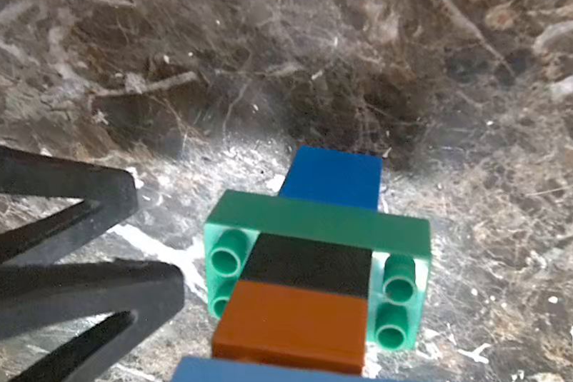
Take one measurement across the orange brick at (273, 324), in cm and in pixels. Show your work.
Actual size ~ 3.1 cm
Endpoints: (222, 317), (365, 338)
Apparent size = sqrt((365 - 222)**2 + (338 - 317)**2) = 145 px
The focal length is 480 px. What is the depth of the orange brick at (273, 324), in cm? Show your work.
Depth = focal length * actual size / apparent size = 480 * 3.1 / 145 = 10.3 cm
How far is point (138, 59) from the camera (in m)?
0.177
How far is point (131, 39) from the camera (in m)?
0.174
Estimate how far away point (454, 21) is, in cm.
15.6
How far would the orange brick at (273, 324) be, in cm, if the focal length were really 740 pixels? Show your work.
Depth = focal length * actual size / apparent size = 740 * 3.1 / 145 = 15.8 cm
